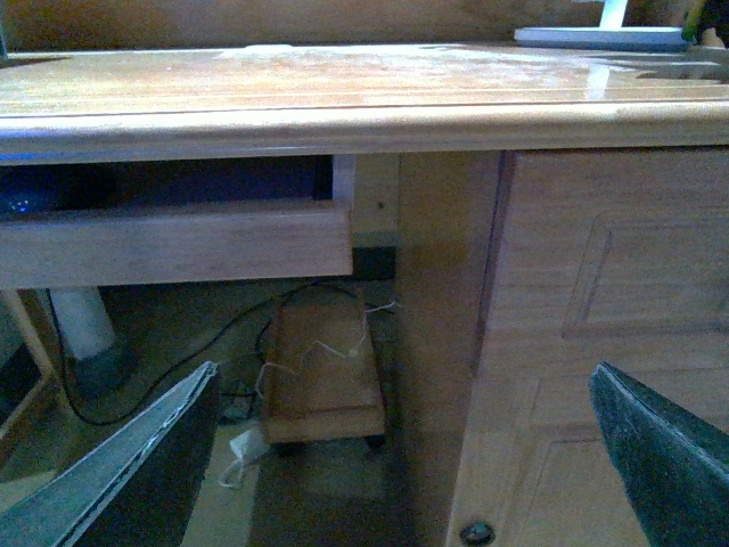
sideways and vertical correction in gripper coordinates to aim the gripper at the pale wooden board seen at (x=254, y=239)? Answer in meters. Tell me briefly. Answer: Shift 0.078 m to the left and 0.053 m down.
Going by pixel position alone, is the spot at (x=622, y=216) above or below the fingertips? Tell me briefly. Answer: The spot at (x=622, y=216) appears above the fingertips in the picture.
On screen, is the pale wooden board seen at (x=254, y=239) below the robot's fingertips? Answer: No.
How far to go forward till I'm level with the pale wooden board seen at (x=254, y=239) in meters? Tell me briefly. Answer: Approximately 0.185 m.
